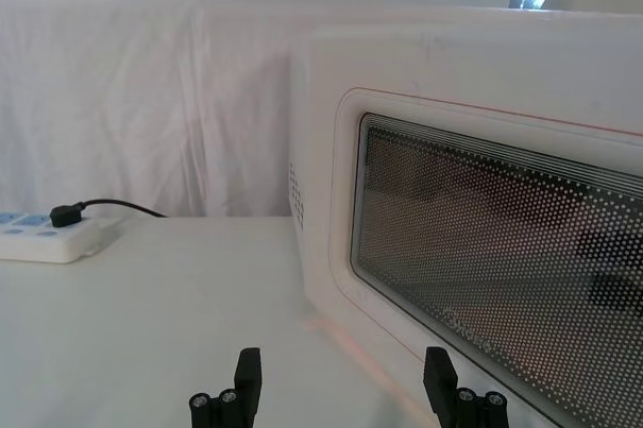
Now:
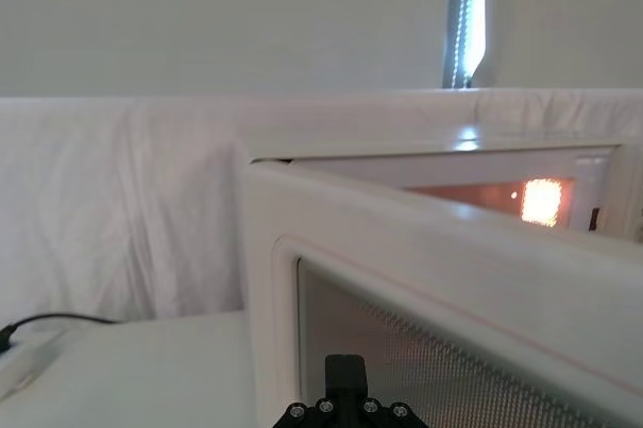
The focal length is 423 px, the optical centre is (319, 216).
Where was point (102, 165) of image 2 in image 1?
[164, 64]
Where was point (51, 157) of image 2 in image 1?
[118, 53]
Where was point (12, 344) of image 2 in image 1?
[83, 218]
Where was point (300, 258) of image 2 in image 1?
[365, 114]
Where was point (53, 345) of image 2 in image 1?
[116, 228]
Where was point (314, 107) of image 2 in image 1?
[373, 18]
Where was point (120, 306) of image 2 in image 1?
[175, 205]
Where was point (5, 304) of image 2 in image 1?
[74, 192]
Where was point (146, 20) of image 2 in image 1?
out of view
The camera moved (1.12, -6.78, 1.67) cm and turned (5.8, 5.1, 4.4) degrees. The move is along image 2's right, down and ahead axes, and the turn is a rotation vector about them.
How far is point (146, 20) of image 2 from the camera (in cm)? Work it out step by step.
Match in image 1: out of view, so can't triangulate
Depth by eye ≈ 73.9 cm
